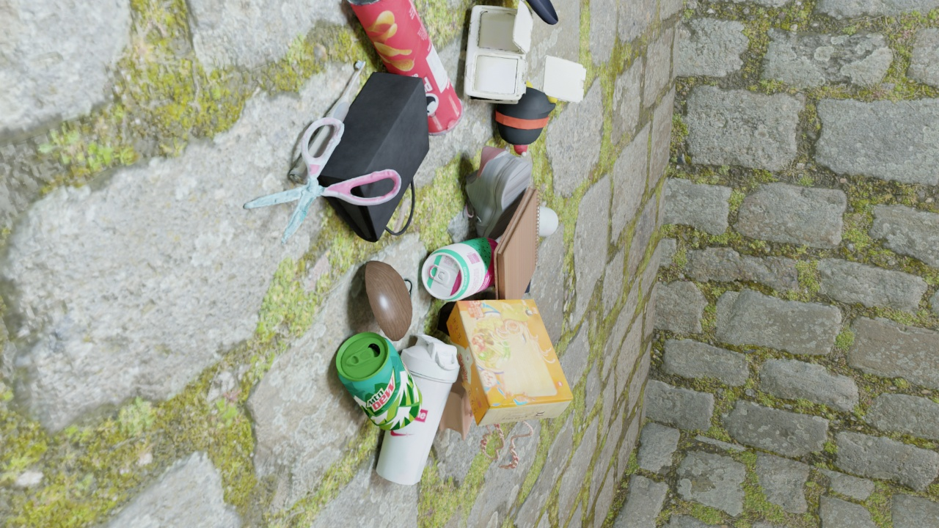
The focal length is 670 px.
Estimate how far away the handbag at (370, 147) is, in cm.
88.5
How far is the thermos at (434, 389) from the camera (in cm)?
104.4
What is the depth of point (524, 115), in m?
1.163
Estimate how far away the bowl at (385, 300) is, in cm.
92.2
